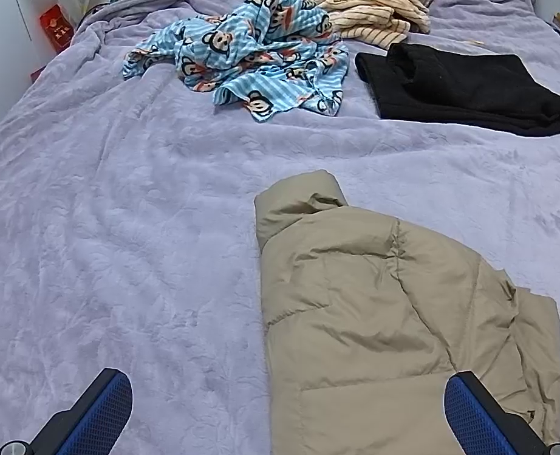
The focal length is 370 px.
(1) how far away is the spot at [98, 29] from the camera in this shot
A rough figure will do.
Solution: 92 cm.
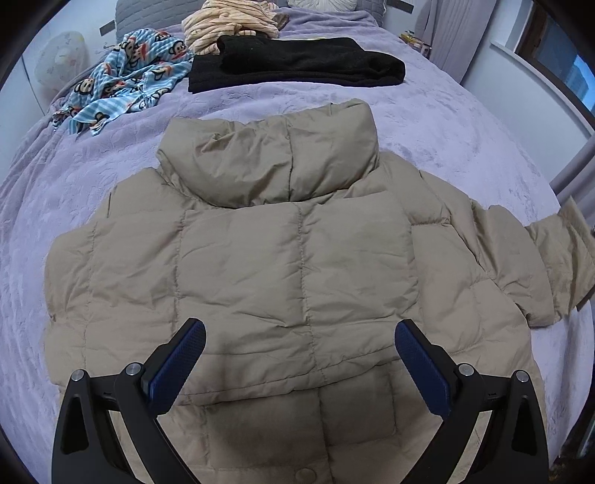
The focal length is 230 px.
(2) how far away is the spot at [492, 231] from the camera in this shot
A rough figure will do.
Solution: 18 cm.
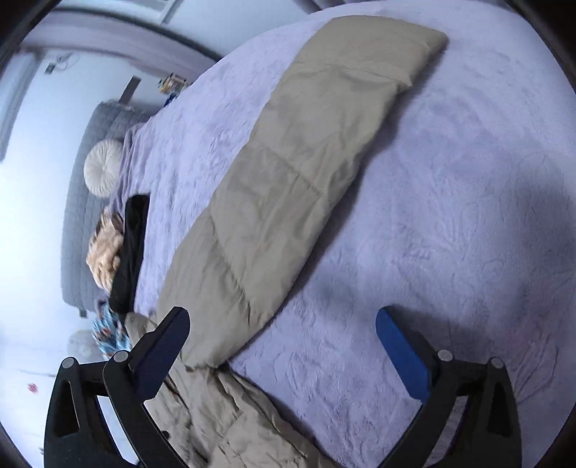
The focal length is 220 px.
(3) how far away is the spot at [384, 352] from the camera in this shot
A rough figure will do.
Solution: 11 cm.
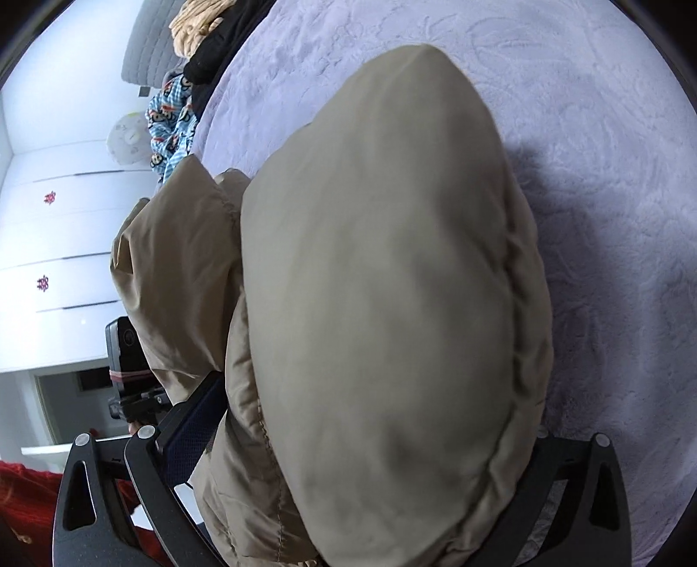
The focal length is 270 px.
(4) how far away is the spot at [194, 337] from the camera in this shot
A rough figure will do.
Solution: 12 cm.
